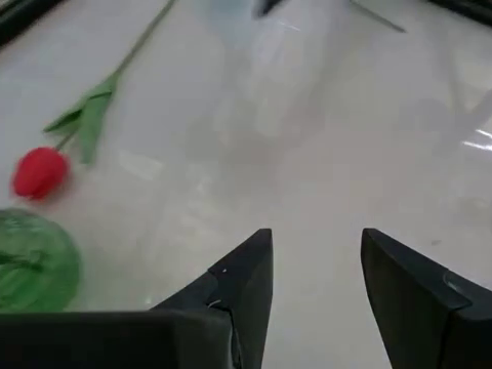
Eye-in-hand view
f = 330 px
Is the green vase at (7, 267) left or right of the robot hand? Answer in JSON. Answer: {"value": "left"}
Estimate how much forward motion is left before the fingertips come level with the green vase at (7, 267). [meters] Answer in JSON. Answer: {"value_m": 0.060}
